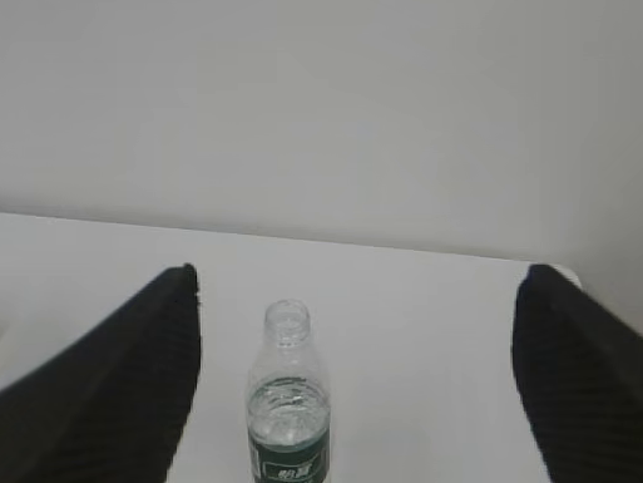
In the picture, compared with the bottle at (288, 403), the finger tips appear higher.
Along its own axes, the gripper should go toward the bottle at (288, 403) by 3.6 cm to the left and 21.1 cm down.
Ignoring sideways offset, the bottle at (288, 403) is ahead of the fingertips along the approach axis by 17.7 cm.
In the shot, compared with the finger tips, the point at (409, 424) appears lower.
